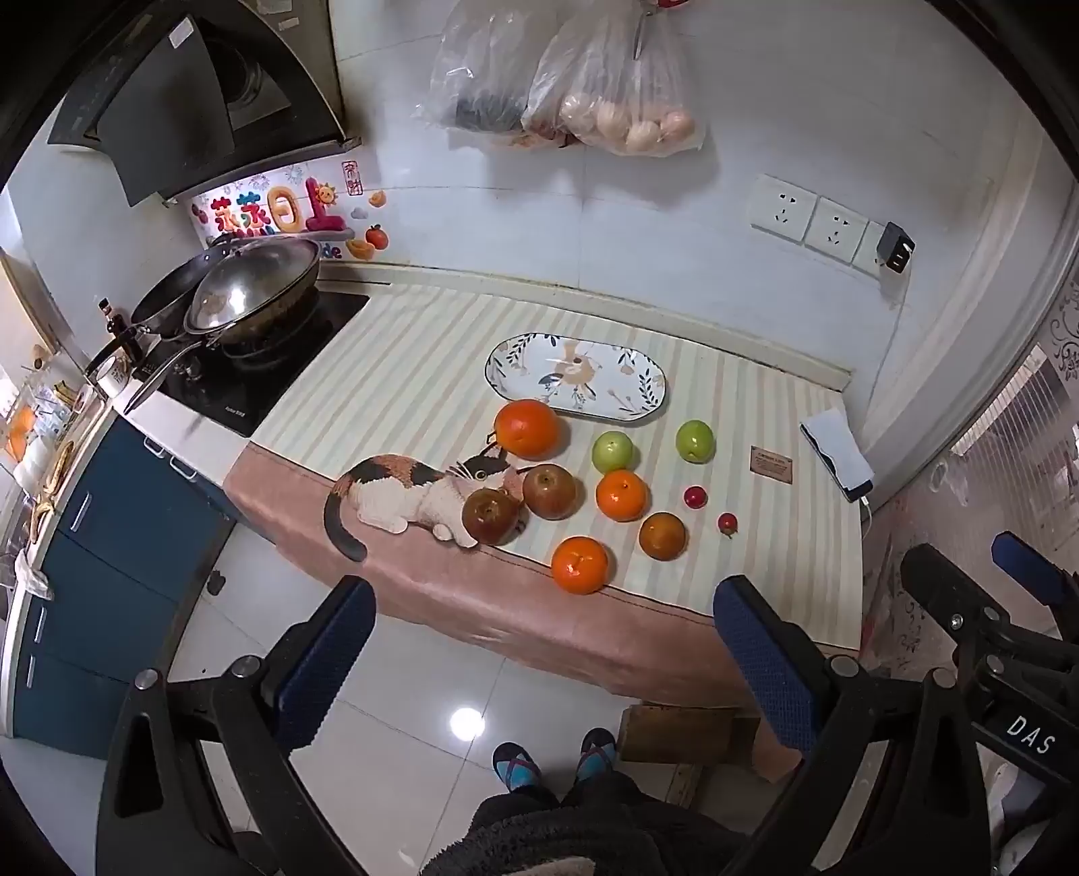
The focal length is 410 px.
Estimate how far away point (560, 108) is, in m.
0.378
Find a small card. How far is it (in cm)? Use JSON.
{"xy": [770, 463], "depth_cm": 55.6}
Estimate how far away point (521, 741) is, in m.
0.964
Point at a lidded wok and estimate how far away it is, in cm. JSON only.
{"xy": [252, 286], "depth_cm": 56.0}
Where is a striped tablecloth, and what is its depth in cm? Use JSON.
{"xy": [417, 378], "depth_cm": 64.9}
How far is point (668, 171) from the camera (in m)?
0.479
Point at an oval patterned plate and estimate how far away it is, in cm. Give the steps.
Position in the image: (627, 412)
Opposite edges: (486, 360), (666, 393)
Apparent size = √((666 - 486)² + (393 - 360)²) = 183 px
Physical size ≈ 28.1 cm
Distance = focal length × physical size / apparent size = 410 × 28.1 / 183 = 63.0 cm
